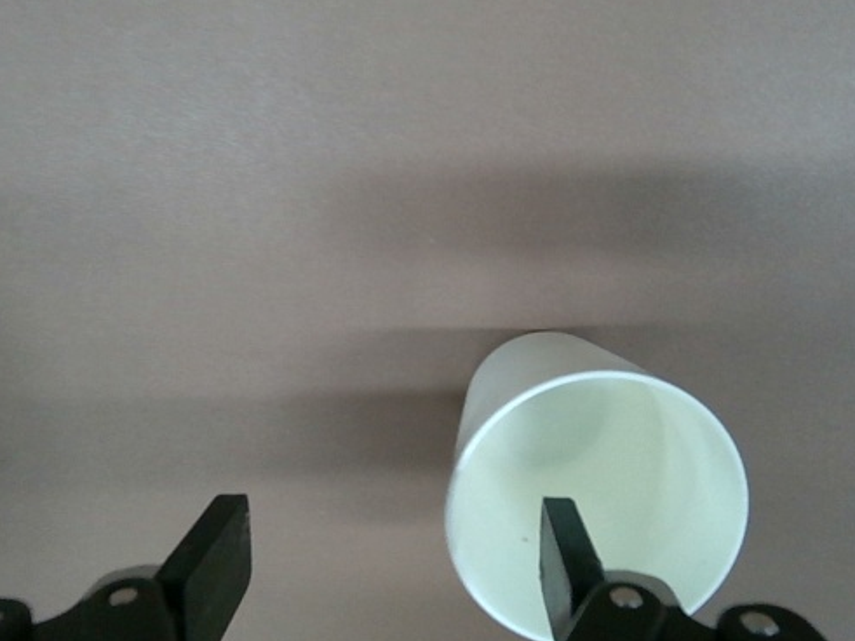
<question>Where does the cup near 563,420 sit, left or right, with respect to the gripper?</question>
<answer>Right</answer>
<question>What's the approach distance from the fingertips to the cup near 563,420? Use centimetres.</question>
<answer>9 cm</answer>
